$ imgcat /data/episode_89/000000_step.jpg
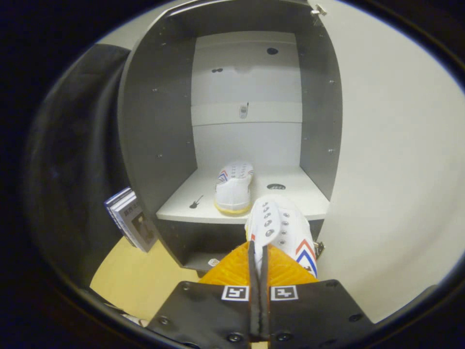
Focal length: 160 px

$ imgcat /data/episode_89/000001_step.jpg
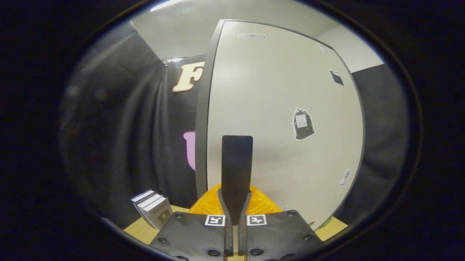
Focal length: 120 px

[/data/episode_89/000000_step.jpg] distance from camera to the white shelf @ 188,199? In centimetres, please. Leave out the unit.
33.3

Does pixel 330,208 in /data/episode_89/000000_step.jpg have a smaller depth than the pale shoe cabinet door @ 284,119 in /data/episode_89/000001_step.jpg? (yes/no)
No.

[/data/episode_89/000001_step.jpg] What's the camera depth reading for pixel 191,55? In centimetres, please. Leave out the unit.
75.8

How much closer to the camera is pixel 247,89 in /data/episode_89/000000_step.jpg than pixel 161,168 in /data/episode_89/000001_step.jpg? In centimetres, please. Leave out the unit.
26.9

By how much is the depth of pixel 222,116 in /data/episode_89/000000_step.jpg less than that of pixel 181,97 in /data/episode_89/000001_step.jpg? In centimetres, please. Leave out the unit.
26.6

